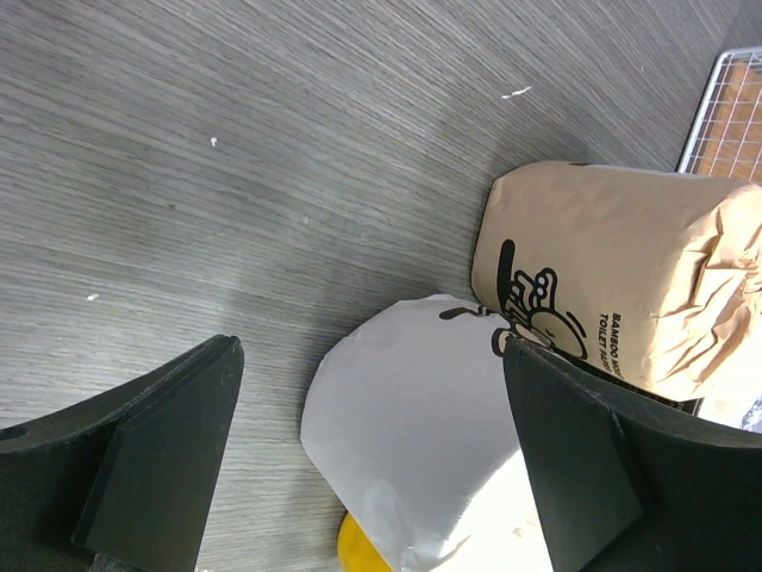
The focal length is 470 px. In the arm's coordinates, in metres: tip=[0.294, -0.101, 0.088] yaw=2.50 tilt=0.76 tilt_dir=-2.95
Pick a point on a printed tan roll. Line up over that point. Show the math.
Printed tan roll: at (625, 268)
Spot straight below the gripper: (282, 281)
Error right in the image ≈ 0.112 m
Error up in the image ≈ 0.012 m
Image right, in the arm's axes = (cos(yaw), sin(yaw)) = (cos(2.50), sin(2.50)) = (-0.801, 0.598)
Image up, in the arm's axes = (-sin(yaw), cos(yaw)) = (-0.598, -0.801)
Move = error right × image right + error up × image up = 0.112 × (-0.801, 0.598) + 0.012 × (-0.598, -0.801) = (-0.097, 0.057) m
Target = tip + move = (0.294, -0.101) + (-0.097, 0.057) = (0.197, -0.044) m
Distance to move = √((-0.097)² + 0.057²) = 0.113 m
Lined up to begin with (within 0.02 m)? 0.113 ≥ 0.02, so no
